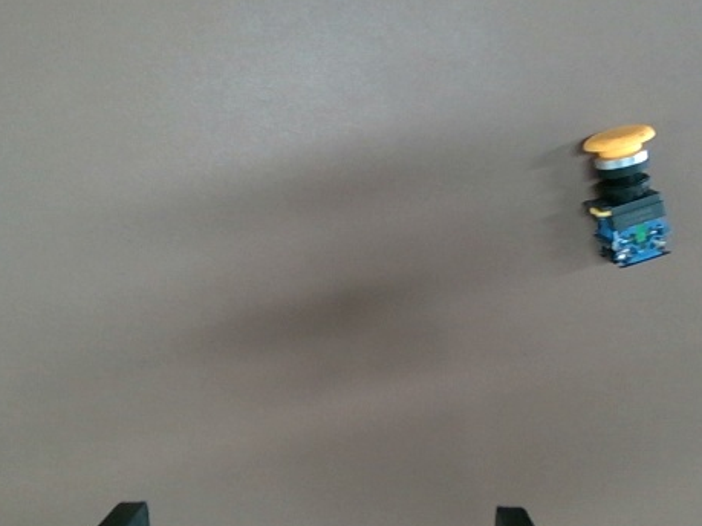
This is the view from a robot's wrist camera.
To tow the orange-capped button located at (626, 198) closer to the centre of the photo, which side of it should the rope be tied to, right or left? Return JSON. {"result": "left"}
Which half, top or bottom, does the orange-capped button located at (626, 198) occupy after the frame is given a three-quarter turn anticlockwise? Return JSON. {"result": "bottom"}
